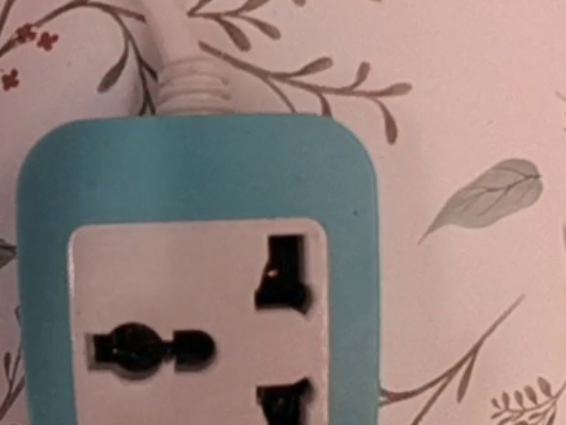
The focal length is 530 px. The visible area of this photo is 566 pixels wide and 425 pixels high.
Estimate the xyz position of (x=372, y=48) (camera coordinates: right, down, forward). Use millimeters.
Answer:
(18, -32, 101)

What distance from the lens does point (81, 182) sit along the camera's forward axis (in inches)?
2.53

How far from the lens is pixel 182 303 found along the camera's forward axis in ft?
0.21

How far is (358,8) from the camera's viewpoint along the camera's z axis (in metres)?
0.10

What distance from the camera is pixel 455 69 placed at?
0.10 metres

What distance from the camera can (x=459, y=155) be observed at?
105mm

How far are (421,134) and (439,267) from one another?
2.7 centimetres

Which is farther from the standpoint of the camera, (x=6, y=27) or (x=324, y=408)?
(x=6, y=27)

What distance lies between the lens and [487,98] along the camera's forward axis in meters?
0.10

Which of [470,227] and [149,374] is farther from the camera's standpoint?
[470,227]

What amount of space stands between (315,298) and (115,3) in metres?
0.07

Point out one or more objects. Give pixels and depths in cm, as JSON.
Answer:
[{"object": "teal power strip", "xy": [196, 324], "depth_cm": 6.6}]

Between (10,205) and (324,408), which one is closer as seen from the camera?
(324,408)

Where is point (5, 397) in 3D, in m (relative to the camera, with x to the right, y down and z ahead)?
(-0.057, 0.039, 0.094)

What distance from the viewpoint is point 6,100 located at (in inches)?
3.56

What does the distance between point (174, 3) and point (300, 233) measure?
50 mm

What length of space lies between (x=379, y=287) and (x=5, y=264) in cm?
7.1

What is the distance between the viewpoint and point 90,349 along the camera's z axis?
2.50 inches
